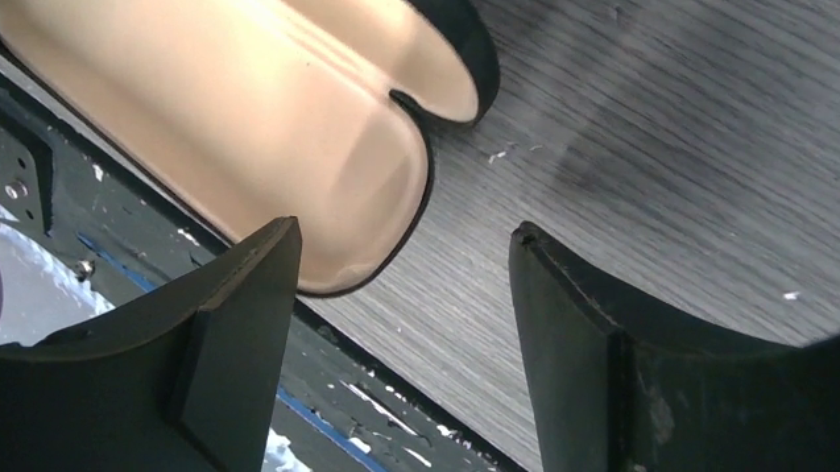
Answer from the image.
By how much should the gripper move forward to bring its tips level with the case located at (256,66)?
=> 1.9in.
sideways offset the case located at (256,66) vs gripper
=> Left: 1.7in.
